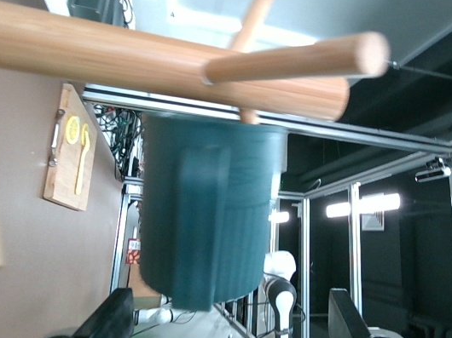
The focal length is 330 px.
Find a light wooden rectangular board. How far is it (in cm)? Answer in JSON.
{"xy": [60, 181], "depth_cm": 68.3}
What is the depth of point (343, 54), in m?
0.09
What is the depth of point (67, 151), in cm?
70.9
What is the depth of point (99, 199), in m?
1.23
